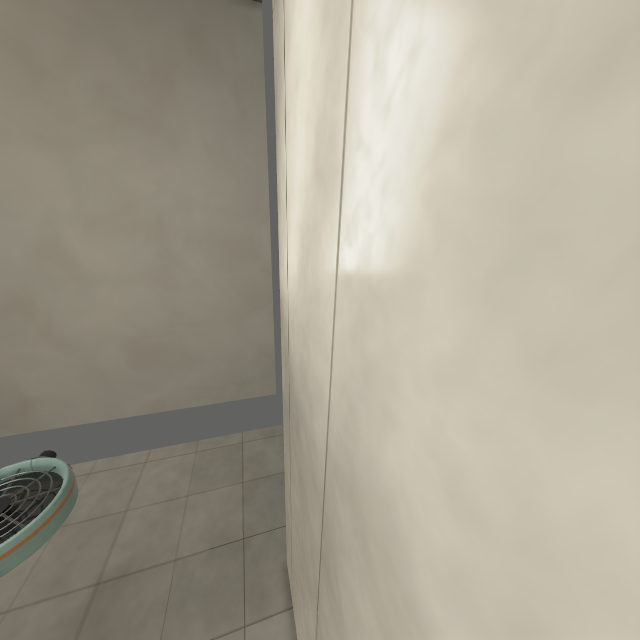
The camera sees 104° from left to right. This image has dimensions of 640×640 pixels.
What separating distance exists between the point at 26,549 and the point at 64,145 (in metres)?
1.802

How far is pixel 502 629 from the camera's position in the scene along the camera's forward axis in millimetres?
101

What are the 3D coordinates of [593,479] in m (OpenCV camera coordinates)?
(0.077, 0.045, 0.070)

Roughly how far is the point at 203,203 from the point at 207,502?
5.857ft

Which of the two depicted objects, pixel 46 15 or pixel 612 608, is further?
pixel 46 15

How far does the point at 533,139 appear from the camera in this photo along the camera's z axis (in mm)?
78

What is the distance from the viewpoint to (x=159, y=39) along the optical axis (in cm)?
128.8

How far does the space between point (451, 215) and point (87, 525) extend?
2016 mm

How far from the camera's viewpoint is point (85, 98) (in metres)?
1.287

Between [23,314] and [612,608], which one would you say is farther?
[23,314]

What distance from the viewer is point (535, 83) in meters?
0.076

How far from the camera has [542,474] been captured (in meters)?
0.083

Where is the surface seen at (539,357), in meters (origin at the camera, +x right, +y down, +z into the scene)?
(0.072, 0.012, 0.081)

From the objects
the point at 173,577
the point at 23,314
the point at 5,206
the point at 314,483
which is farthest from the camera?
the point at 23,314

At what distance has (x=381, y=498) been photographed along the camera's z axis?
195 millimetres

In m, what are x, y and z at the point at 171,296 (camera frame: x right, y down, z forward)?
(-1.039, -0.164, 1.735)

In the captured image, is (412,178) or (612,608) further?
(412,178)

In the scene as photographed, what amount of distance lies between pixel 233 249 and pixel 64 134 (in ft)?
3.238

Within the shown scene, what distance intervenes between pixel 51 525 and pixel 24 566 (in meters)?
1.177

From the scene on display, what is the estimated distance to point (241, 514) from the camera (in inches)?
52.48

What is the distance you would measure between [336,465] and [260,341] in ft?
5.966

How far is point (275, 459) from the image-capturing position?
1.649m

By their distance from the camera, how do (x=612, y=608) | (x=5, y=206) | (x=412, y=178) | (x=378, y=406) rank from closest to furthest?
(x=612, y=608) < (x=412, y=178) < (x=378, y=406) < (x=5, y=206)
